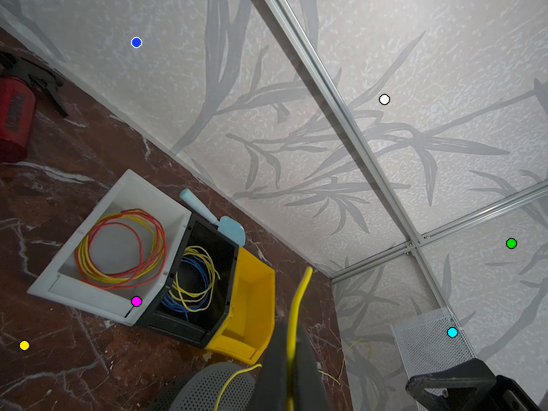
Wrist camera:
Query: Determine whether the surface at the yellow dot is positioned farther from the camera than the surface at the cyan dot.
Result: No
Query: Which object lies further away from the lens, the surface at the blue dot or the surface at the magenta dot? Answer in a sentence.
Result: The surface at the blue dot is farther.
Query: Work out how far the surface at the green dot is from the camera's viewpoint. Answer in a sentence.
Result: Its depth is about 68.8cm.
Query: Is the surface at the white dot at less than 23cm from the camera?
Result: No
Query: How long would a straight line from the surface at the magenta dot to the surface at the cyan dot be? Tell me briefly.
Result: ~82.0cm
